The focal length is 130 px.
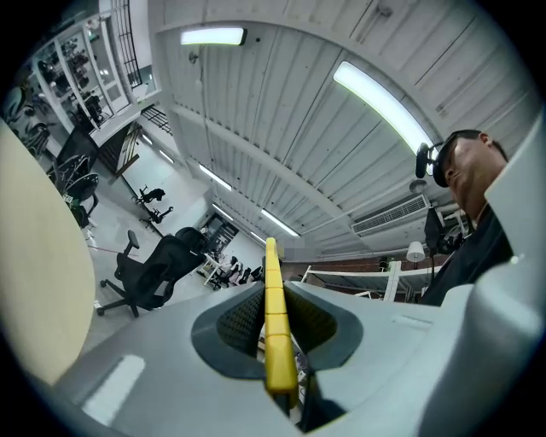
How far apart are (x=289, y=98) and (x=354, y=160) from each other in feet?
3.788

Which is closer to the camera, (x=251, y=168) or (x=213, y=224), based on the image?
(x=251, y=168)

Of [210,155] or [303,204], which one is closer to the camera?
[303,204]

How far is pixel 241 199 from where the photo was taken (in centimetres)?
422.9

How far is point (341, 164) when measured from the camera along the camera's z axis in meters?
1.614

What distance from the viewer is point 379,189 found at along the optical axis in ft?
4.976

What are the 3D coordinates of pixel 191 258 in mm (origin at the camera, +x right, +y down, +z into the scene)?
(-700, 345, 986)

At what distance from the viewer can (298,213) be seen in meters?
3.214

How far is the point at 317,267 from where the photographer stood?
375.9 centimetres

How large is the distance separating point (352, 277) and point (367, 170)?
157.0 centimetres

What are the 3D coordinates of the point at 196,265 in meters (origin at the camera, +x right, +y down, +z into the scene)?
(-0.722, 0.445, 1.089)

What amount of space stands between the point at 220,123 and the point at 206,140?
0.778 m

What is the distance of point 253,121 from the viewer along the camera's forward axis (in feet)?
5.976

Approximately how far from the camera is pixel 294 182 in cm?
220.1

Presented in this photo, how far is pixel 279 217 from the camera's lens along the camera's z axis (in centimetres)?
394.1

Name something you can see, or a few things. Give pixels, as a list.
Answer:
- knife [273, 334]
- table [38, 282]

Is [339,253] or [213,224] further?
[213,224]

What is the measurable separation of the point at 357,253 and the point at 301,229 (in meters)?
1.663
